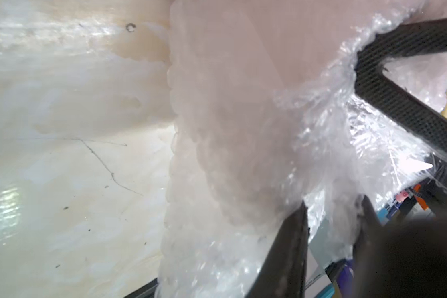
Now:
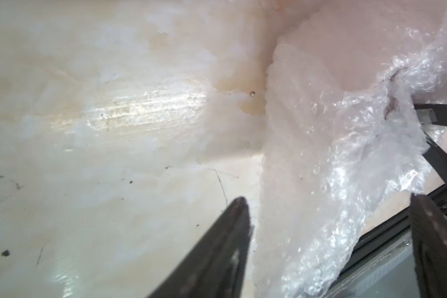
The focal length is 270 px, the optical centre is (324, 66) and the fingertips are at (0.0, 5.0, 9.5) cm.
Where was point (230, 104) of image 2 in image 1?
[84, 42]
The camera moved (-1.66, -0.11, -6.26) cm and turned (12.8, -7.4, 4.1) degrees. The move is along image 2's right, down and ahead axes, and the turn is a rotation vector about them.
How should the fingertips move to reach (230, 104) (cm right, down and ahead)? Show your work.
Same point in image 1: (84, 42)
Lens distortion: small
With the camera's turn undone = (84, 42) rotated by (-12.8, 7.4, -4.1) degrees = (139, 117)
Disparity in x = 139 − 230 = -91 px
Pixels from centre = 139 − 324 = -185 px
Depth = (focal length × move right − pixels from centre × move ahead) / disparity = (270 × (-1.66) − (-185) × (-6.26)) / (-91) = (-448.2 − 1158.1) / (-91) = -1606.3 / (-91) = 17.7 cm
Right of the camera ≈ -6.2 cm
Down from the camera ≈ 2.3 cm
From the fingertips = (right, down, depth) − fingertips = (-6.2, 2.3, 17.7) − (0.0, 5.0, 9.5) = (-6.2, -2.7, 8.2) cm
If I closed now, would that point be between the fingertips? no
